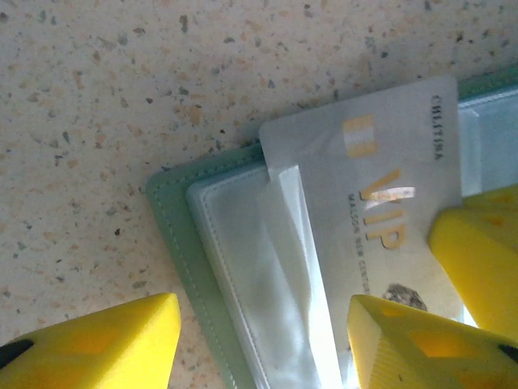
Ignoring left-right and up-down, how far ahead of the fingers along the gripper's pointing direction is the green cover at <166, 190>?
About 0.8 inches.
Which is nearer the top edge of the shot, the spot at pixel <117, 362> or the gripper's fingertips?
The gripper's fingertips are closer to the top edge than the spot at pixel <117, 362>.
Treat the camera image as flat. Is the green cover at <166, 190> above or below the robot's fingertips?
In the camera image, the green cover at <166, 190> is above the robot's fingertips.
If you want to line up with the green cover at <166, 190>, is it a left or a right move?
Easy: left.
